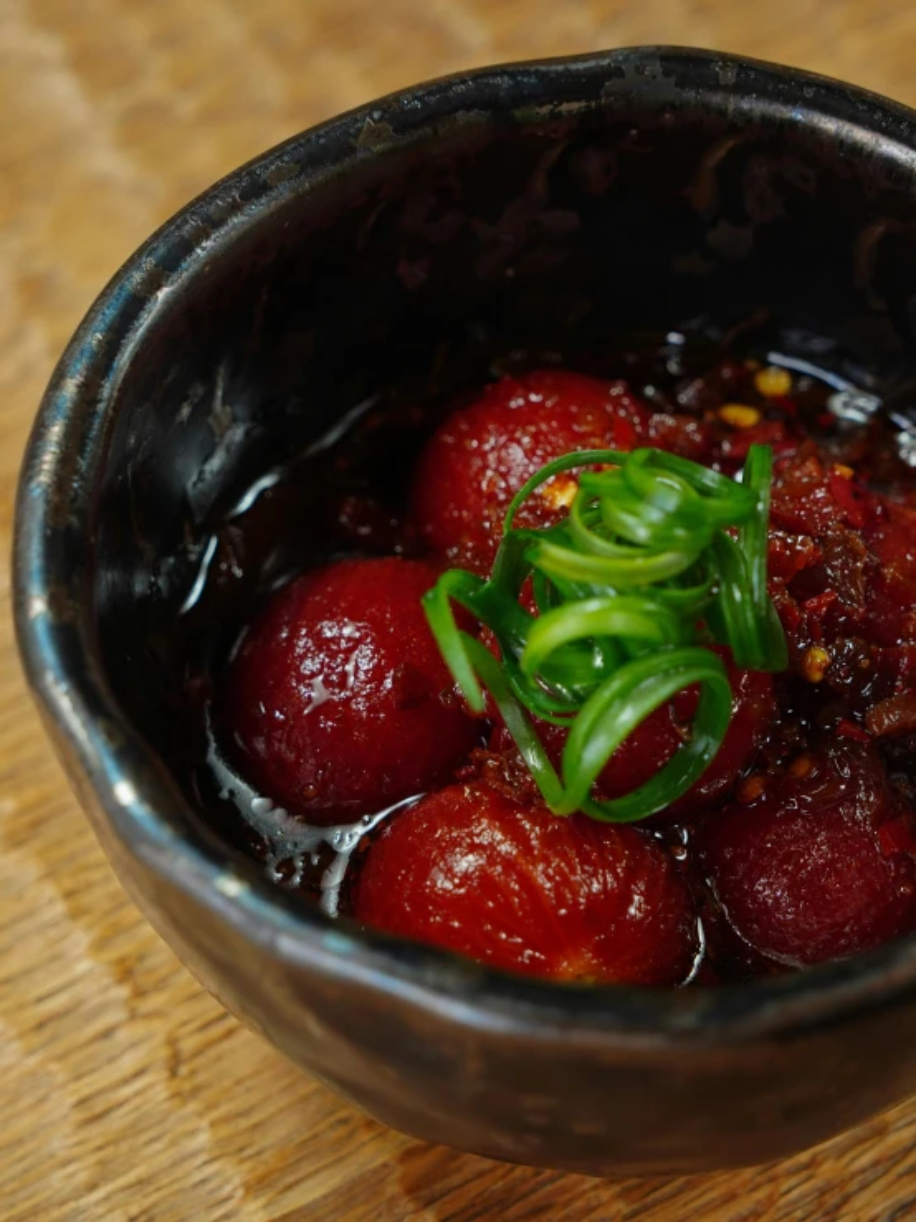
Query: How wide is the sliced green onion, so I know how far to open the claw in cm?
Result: 3.1 cm.
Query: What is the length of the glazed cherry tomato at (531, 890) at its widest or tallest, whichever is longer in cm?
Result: 2.8 cm.
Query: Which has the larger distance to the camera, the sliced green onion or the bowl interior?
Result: The bowl interior.
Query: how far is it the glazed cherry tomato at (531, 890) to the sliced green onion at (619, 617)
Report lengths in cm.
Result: 2.4 cm.
